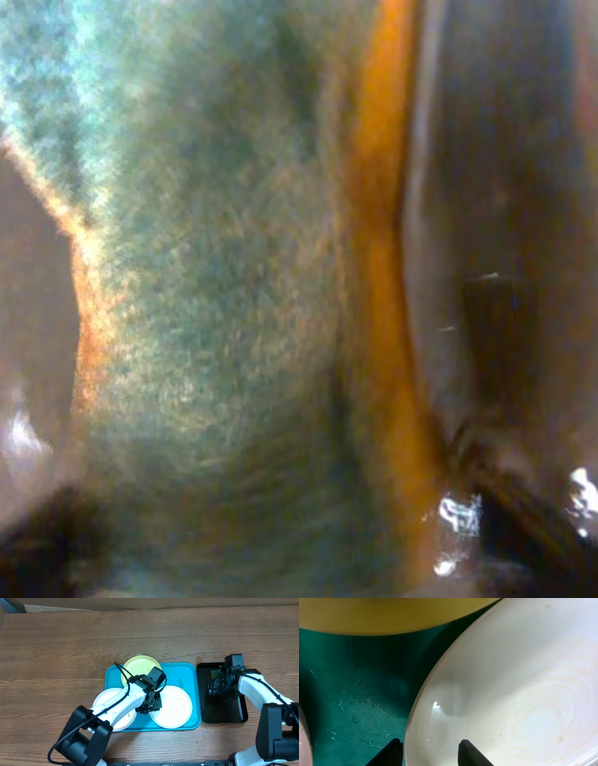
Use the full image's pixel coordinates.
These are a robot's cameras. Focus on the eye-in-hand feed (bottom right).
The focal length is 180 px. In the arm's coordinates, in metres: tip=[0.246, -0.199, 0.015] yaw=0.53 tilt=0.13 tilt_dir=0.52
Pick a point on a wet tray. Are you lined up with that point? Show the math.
Wet tray: pixel (354, 680)
Going straight down, the gripper lands at: (426, 729)
Gap right in the picture ≈ -0.038 m
Gap up in the picture ≈ 0.033 m
Picture right, in the arm's axes = (cos(yaw), sin(yaw)) = (cos(0.53), sin(0.53)) = (0.863, 0.506)
Picture up, in the arm's axes = (-sin(yaw), cos(yaw)) = (-0.506, 0.863)
Move = gap right * picture right + gap up * picture up = -0.038 * (0.863, 0.506) + 0.033 * (-0.506, 0.863) = (-0.049, 0.009) m
Goal = tip + move = (0.246, -0.199) + (-0.049, 0.009) = (0.197, -0.190) m
Length of the move = sqrt((-0.049)^2 + 0.009^2) = 0.050 m
Lined up (within 0.02 m)? 0.050 >= 0.02, so no
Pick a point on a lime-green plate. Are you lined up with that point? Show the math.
Lime-green plate: pixel (392, 610)
Going straight down, the gripper lands at: (426, 729)
Gap right in the picture ≈ -0.015 m
Gap up in the picture ≈ 0.068 m
Picture right, in the arm's axes = (cos(yaw), sin(yaw)) = (cos(0.53), sin(0.53)) = (0.863, 0.506)
Picture up, in the arm's axes = (-sin(yaw), cos(yaw)) = (-0.506, 0.863)
Move = gap right * picture right + gap up * picture up = -0.015 * (0.863, 0.506) + 0.068 * (-0.506, 0.863) = (-0.047, 0.051) m
Goal = tip + move = (0.246, -0.199) + (-0.047, 0.051) = (0.199, -0.148) m
Length of the move = sqrt((-0.047)^2 + 0.051^2) = 0.069 m
Lined up (within 0.02 m)? 0.069 >= 0.02, so no
